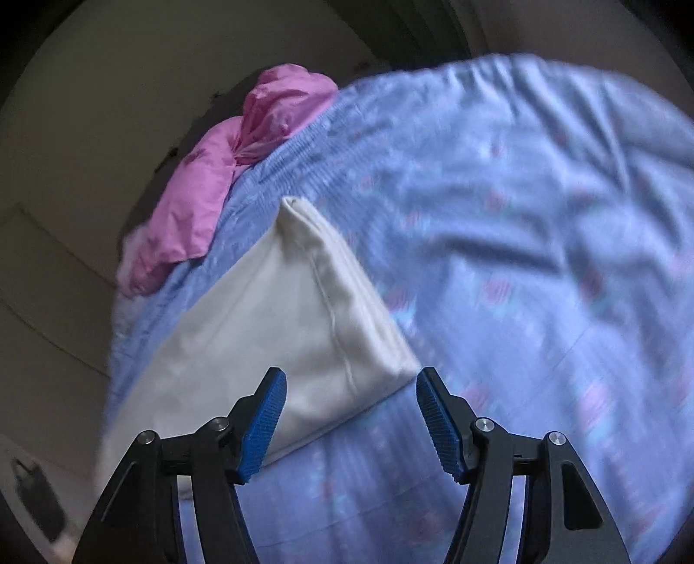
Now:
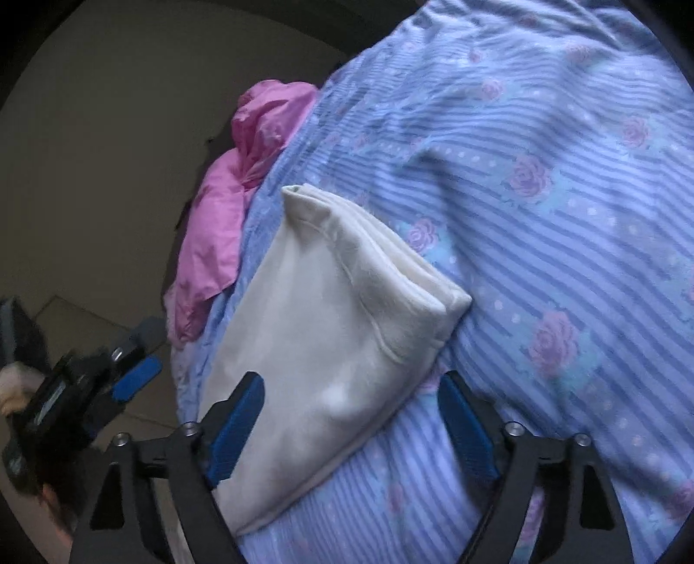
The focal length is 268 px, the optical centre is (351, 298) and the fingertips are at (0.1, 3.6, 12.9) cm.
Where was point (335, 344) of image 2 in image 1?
[303, 364]
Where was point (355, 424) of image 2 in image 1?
[311, 428]
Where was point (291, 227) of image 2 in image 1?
[279, 236]
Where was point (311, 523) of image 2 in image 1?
[249, 499]
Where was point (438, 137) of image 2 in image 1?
[436, 220]
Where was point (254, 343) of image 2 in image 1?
[218, 331]
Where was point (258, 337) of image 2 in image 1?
[224, 327]
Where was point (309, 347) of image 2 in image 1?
[275, 356]
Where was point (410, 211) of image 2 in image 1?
[390, 278]
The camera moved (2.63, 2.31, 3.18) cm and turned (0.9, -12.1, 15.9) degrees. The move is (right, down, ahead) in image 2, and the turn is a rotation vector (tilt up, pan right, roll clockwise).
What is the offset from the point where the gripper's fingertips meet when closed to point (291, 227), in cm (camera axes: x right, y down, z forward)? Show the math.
Match in image 1: (279, 236)
Lens distortion: small
Without the rotation = (279, 236) rotated by (-0.9, 12.1, -15.9) degrees = (324, 256)
Disparity in x = 324 − 291 = 33 px
Pixels from centre = 324 − 351 = -27 px
Depth = (focal length × move right − pixels from centre × move ahead) ÷ disparity = (268 × 2.63 − (-27) × 3.18) ÷ 33 = (704.84 − (-85.86)) ÷ 33 = 790.7 ÷ 33 = 24.0 cm
Right of the camera ≈ -5.6 cm
Down from the camera ≈ -6.6 cm
From the fingertips = (right, down, depth) − fingertips = (-5.6, -6.6, 24.0) − (0.1, 3.6, 12.9) = (-5.7, -10.2, 11.1) cm
Between the fingers? no
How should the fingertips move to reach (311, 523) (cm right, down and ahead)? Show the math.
Match in image 1: (249, 499)
Lens distortion: large, but it has little effect on this depth
Without the rotation = (249, 499) rotated by (-0.9, 12.1, -15.9) degrees = (365, 511)
Disparity in x = 365 − 311 = 54 px
Pixels from centre = 365 − 351 = 14 px
Depth = (focal length × move right − pixels from centre × move ahead) ÷ disparity = (268 × 2.63 − 14 × 3.18) ÷ 54 = (704.84 − 44.52) ÷ 54 = 660.32 ÷ 54 = 12.2 cm
Right of the camera ≈ -2.5 cm
Down from the camera ≈ 14.2 cm
From the fingertips = (right, down, depth) − fingertips = (-2.5, 14.2, 12.2) − (0.1, 3.6, 12.9) = (-2.6, 10.6, -0.7) cm
Between the fingers? no
